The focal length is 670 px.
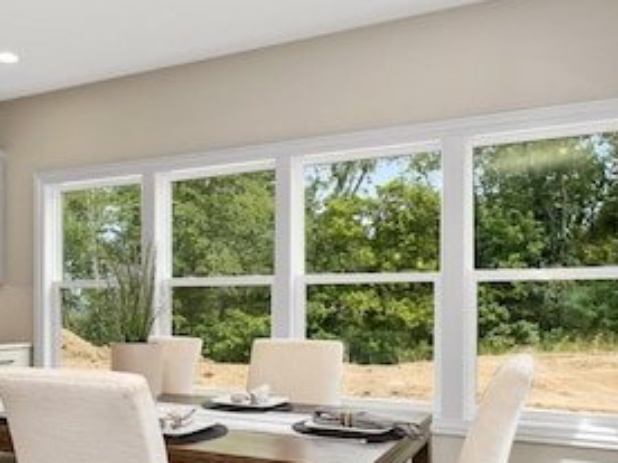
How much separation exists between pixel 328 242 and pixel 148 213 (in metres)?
1.23

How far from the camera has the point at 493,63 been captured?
3.73m

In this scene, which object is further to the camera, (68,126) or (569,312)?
(68,126)

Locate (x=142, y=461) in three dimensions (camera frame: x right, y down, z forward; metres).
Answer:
(-0.39, 0.54, 1.48)

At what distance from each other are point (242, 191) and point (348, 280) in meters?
0.90

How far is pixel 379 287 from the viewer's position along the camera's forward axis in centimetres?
387

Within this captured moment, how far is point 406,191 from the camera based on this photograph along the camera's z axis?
3901mm

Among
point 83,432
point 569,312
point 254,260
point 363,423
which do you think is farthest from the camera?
point 254,260

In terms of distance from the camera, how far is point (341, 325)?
392 centimetres

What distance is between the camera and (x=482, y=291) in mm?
3665

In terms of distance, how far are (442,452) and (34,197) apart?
3.29 m

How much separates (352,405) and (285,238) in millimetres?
1070

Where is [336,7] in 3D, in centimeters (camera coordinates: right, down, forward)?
(11, -112, 372)

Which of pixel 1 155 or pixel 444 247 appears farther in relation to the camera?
pixel 1 155

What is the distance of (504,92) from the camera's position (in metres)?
3.70

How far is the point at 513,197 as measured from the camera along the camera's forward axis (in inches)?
145

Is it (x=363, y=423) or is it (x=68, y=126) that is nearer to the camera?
(x=363, y=423)

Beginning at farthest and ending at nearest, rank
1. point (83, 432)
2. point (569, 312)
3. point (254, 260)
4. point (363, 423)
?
point (254, 260) → point (569, 312) → point (363, 423) → point (83, 432)

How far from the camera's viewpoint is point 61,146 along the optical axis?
4.74m

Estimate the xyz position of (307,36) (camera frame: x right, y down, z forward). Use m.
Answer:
(-0.04, -1.08, 4.07)

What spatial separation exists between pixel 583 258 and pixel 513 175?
21.1 inches

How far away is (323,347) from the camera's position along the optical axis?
3061 mm

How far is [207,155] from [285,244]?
76cm
